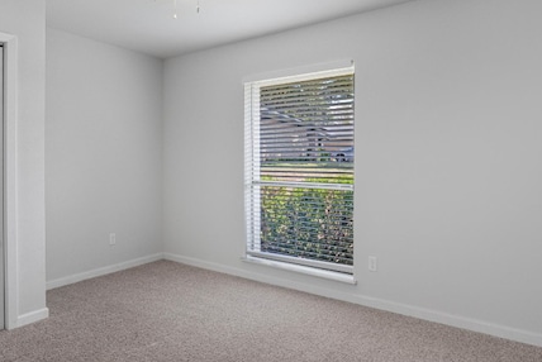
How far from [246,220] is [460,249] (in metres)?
2.14

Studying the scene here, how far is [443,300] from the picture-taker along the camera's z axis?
10.6 feet

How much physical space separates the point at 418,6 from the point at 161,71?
3.18 meters

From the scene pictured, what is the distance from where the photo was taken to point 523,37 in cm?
279

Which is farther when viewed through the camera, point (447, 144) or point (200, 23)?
point (200, 23)

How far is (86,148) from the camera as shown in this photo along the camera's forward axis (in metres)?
4.39

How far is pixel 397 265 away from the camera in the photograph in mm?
3448

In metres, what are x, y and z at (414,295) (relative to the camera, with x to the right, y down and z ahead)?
(1.17, 0.93, 3.36)

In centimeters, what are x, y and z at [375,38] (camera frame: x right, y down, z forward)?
(89, -121, 347)

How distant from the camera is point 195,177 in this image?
4.87 meters

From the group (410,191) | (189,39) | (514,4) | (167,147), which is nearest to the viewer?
(514,4)

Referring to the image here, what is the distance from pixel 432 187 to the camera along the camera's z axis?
3.23 meters

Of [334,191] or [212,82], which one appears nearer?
[334,191]

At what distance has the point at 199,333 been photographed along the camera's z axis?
3.06m

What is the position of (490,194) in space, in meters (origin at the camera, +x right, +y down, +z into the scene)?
(1.59, 0.09, 2.97)

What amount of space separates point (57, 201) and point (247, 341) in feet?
8.16

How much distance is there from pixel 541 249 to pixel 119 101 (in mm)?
4242

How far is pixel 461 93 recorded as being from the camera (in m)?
3.07

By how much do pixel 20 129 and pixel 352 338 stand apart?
9.55ft

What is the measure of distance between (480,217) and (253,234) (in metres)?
2.28

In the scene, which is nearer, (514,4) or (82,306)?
(514,4)

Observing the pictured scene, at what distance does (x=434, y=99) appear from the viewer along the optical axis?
10.5 ft

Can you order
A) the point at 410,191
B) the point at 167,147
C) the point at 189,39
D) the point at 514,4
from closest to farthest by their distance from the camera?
the point at 514,4
the point at 410,191
the point at 189,39
the point at 167,147
